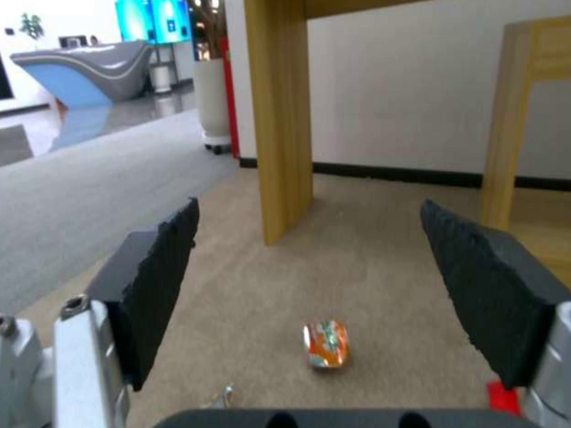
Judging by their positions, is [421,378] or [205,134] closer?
[421,378]

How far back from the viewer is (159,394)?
2.069 feet

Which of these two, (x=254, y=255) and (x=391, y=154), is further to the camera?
(x=391, y=154)

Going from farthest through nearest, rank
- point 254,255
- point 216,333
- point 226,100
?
point 226,100 → point 254,255 → point 216,333

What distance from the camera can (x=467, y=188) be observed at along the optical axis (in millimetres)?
1281

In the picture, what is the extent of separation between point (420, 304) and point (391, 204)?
52.9 cm

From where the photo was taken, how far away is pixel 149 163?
2.137 m

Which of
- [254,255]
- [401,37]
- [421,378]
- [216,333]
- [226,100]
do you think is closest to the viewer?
[421,378]

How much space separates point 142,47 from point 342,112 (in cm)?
618.4

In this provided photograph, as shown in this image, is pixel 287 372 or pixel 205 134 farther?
pixel 205 134

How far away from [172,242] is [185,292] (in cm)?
85.4

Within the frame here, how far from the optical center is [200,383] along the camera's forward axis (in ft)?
2.102

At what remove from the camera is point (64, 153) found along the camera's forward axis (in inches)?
106.15

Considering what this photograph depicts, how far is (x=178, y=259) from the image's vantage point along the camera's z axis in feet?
0.346

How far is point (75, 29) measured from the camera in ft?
18.873

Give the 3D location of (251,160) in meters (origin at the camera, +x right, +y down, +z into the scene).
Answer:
(-0.202, -0.240, 1.796)

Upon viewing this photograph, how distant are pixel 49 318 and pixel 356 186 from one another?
1216 mm

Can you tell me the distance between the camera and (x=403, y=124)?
4.512ft

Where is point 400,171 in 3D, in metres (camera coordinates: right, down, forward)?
(0.555, -0.154, 1.422)

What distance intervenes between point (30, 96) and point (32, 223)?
221.84 inches

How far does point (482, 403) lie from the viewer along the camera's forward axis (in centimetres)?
54.4

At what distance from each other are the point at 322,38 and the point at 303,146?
49.1cm

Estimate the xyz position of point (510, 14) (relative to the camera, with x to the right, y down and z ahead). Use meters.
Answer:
(0.849, -0.565, 1.109)
